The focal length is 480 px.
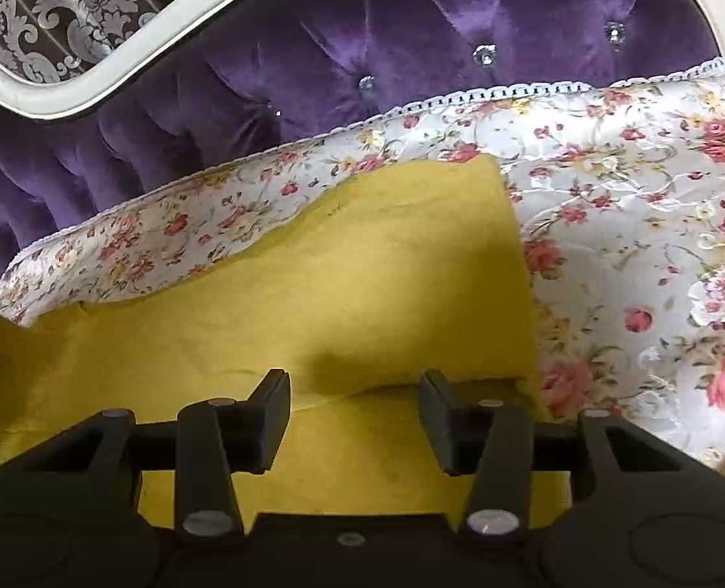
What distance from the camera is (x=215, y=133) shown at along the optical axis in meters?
0.42

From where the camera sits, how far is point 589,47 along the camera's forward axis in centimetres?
29.2

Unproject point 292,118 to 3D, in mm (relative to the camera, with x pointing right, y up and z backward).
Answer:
(-60, 151, -392)

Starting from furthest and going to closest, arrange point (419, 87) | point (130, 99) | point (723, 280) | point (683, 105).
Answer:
point (130, 99), point (419, 87), point (683, 105), point (723, 280)

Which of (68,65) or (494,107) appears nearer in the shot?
(494,107)

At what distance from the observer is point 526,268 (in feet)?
0.73

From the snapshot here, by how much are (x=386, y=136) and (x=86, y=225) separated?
37.4 centimetres

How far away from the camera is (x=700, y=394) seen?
0.479ft

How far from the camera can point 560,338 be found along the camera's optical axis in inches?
7.52

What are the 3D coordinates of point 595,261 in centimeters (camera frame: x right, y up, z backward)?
(11.1, 1.4, -21.0)

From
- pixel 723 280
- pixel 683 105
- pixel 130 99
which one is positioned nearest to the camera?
pixel 723 280

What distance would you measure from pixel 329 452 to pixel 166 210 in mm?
323

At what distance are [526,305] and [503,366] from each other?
30 mm

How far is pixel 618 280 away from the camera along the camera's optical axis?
198 mm

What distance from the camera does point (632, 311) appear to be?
0.18 m

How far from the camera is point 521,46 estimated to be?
0.31 meters

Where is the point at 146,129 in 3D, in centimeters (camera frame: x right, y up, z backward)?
(-22.8, 17.2, -45.0)

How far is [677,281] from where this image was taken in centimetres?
18.4

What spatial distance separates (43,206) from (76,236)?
0.15 meters

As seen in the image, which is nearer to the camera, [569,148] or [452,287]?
[452,287]

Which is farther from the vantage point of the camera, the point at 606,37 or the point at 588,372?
the point at 606,37

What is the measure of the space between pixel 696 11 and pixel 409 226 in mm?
297
